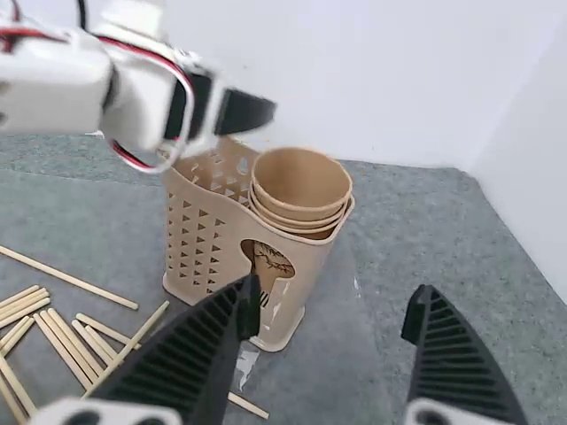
what depth is the point at (336, 367) at
=> 389 mm.
How much distance separates the camera from the point at (379, 236)?
=> 543 mm.
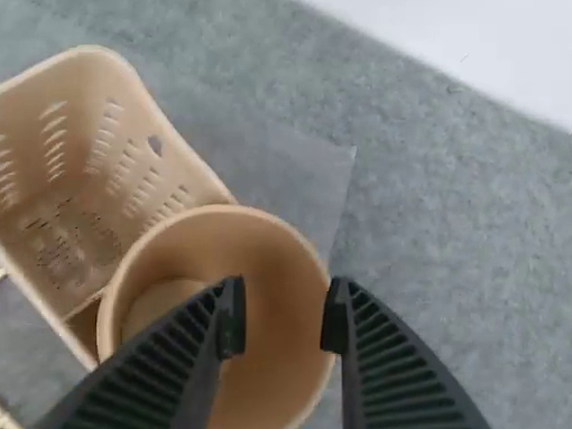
what depth is the point at (84, 268) at
=> 306 mm.
How much distance separates the camera from the point at (3, 80)?
=> 317 mm.
